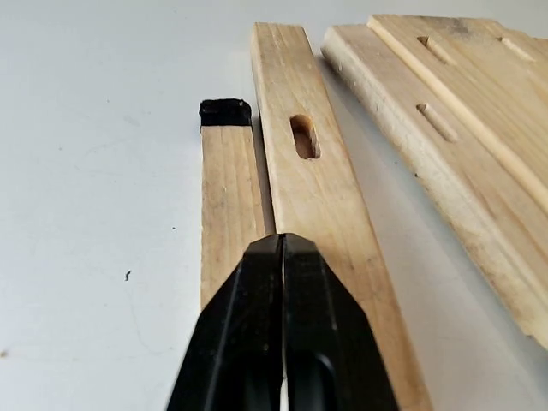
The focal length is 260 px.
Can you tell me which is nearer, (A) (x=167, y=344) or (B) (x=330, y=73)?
(A) (x=167, y=344)

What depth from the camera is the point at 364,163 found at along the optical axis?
0.14m

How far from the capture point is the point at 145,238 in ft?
0.35

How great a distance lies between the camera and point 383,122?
0.15 m

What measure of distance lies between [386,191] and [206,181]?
0.09m

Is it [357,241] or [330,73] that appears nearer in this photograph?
[357,241]

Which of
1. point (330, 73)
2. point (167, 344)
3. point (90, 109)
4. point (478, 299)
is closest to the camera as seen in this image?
point (167, 344)

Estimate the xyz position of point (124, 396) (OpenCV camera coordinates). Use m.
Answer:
(-0.047, 0.052, 0.079)

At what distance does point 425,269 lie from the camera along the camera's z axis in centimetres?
11.3

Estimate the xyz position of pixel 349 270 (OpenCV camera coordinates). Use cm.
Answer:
(2.5, 1.7, 9.4)

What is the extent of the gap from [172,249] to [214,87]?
10.8 centimetres

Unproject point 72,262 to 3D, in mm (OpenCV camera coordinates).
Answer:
(-78, 14, 97)

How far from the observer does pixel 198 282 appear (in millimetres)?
99

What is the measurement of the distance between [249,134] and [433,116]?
10.1cm

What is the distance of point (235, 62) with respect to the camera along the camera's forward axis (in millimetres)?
176

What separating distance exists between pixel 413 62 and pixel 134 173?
6.89 inches

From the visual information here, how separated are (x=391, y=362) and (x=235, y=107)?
5.20 inches

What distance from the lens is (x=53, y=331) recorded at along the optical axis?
3.33 inches

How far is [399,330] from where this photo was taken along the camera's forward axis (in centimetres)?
8.5

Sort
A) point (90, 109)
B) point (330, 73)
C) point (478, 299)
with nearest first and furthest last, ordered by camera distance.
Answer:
point (478, 299) < point (90, 109) < point (330, 73)

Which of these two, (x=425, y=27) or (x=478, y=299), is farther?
(x=425, y=27)

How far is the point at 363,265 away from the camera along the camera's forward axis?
9.7 centimetres

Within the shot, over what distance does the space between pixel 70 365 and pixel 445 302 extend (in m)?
0.14
